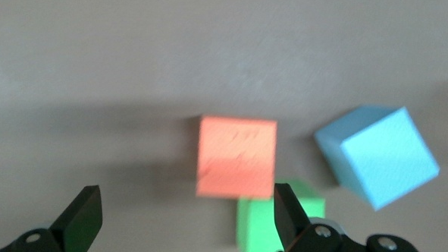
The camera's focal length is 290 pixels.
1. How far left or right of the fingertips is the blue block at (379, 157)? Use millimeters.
right by 150 millimetres
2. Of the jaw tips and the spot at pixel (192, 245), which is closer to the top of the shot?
the jaw tips
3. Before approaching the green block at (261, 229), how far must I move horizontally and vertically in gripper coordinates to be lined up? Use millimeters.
right by 54 millimetres; down by 63 millimetres
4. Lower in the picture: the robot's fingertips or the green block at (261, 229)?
the green block at (261, 229)
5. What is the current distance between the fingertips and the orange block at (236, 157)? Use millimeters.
roughly 74 millimetres
